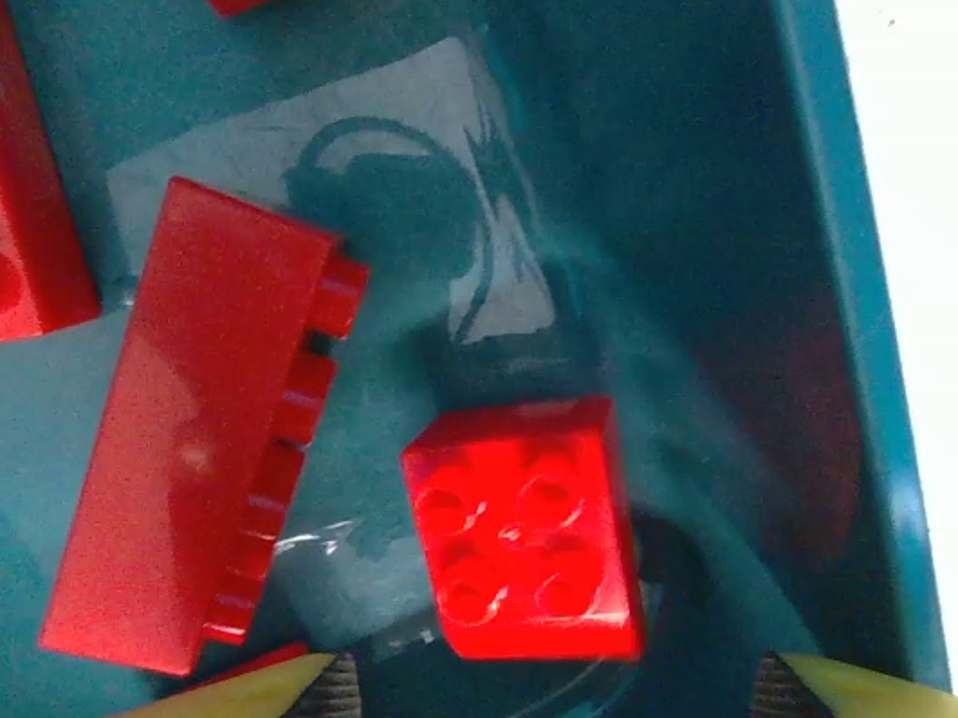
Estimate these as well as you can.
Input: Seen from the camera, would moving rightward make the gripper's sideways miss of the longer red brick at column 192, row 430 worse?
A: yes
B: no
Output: A
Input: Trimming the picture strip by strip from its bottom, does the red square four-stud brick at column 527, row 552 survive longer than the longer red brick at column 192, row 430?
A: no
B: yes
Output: A
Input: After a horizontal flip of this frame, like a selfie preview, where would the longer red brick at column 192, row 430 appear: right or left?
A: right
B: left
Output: A
